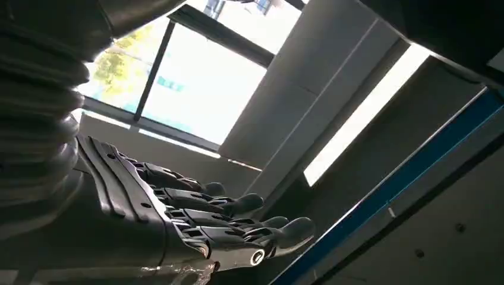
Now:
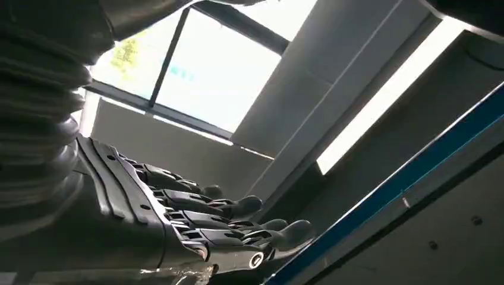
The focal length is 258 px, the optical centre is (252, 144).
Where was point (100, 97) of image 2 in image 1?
[82, 112]
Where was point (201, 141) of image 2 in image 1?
[188, 154]
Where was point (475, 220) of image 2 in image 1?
[459, 227]
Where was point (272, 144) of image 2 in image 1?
[260, 156]
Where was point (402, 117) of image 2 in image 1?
[385, 127]
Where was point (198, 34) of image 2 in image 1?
[185, 47]
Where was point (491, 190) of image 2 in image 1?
[472, 198]
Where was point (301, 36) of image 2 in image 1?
[286, 48]
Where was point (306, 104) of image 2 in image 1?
[293, 115]
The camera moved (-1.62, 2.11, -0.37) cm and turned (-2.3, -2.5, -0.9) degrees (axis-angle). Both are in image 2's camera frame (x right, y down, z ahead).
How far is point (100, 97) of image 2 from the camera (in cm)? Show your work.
In image 1: (82, 112)
Lens distortion: small
Corrected for the turn = (82, 112) rotated by (2.3, 2.5, 0.9) degrees = (97, 100)
Parallax in x = 97 - 100 = -3 px, too small to triangulate
Depth by eye ≈ 311.1 cm
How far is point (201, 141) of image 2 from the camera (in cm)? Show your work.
In image 1: (188, 154)
Lens distortion: small
Corrected for the turn = (188, 154) rotated by (2.3, 2.5, 0.9) degrees = (200, 143)
Parallax in y = 143 - 141 = 2 px, too small to triangulate
Depth by eye ≈ 362.2 cm
